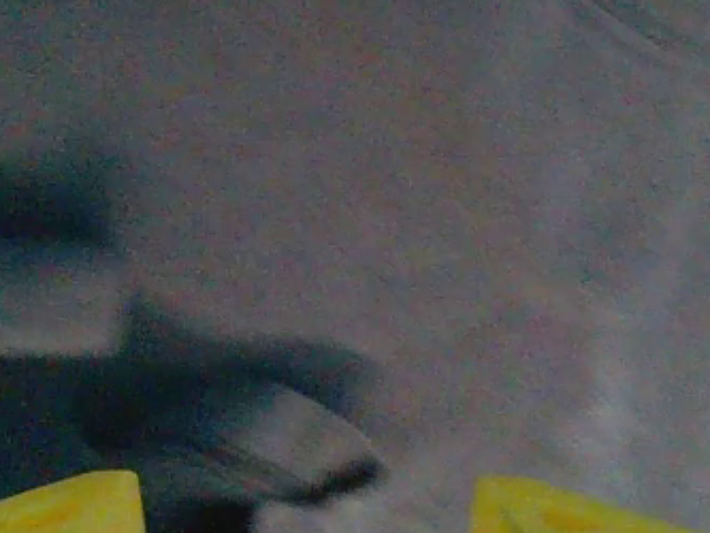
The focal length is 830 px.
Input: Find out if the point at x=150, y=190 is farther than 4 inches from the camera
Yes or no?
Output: Yes
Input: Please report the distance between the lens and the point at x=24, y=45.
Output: 5.7 inches
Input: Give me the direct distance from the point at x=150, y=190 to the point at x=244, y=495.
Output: 2.7 inches
